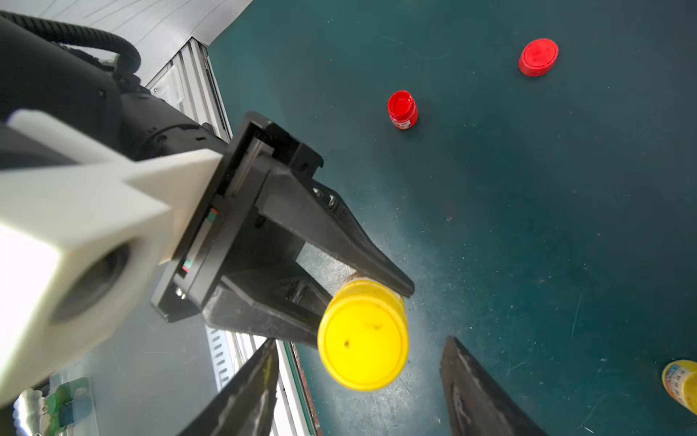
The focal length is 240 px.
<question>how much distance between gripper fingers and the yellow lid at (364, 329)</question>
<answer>About 1.1 centimetres</answer>
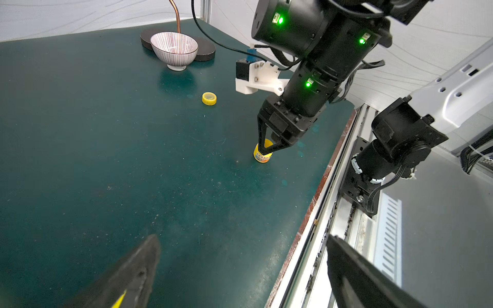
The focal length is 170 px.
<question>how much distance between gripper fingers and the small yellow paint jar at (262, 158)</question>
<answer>About 23.3 centimetres</answer>
